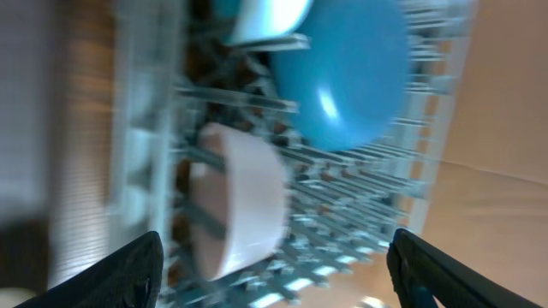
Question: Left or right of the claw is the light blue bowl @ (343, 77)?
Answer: right

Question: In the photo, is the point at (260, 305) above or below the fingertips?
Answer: below

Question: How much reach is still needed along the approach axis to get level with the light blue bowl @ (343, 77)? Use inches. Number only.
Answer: 7.5

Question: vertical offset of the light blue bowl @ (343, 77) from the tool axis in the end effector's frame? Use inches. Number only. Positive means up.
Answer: 1.1

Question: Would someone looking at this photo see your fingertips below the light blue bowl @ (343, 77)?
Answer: yes

